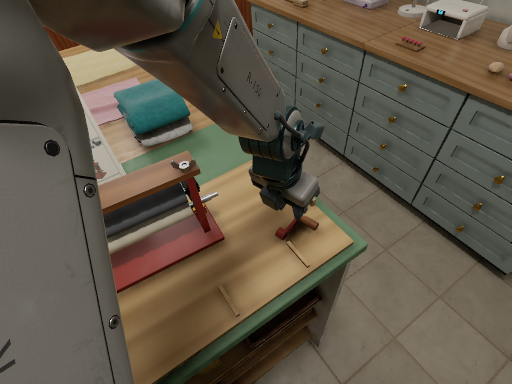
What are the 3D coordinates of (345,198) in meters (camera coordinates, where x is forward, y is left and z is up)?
(1.767, -0.541, -0.039)

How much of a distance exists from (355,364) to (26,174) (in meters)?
1.41

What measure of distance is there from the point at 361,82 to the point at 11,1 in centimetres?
161.1

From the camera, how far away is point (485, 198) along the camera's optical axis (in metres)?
1.22

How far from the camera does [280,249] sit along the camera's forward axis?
23.41 inches

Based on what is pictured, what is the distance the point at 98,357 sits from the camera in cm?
8.6

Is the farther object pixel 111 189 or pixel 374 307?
pixel 374 307

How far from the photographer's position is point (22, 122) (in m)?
0.07

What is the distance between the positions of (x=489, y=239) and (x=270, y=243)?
1.21 meters

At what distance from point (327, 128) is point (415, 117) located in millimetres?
624

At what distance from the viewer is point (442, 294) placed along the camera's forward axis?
4.452 ft

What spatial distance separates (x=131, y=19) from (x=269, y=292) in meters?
0.49

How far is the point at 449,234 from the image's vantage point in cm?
155.5

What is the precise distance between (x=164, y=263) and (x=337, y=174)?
152.6cm

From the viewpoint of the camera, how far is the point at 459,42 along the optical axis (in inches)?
50.16

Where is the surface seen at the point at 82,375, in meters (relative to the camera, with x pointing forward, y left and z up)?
(0.081, 0.048, -0.051)

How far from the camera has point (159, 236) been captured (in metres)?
0.62

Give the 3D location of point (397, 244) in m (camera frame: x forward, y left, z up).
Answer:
(1.540, -0.745, -0.276)

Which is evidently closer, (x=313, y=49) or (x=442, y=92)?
(x=442, y=92)

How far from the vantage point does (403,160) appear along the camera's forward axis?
1495 millimetres

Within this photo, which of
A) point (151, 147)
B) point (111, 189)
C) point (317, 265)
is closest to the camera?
point (111, 189)

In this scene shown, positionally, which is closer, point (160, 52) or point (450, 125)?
point (160, 52)

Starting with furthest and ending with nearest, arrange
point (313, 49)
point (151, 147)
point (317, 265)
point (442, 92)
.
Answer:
point (313, 49)
point (442, 92)
point (151, 147)
point (317, 265)
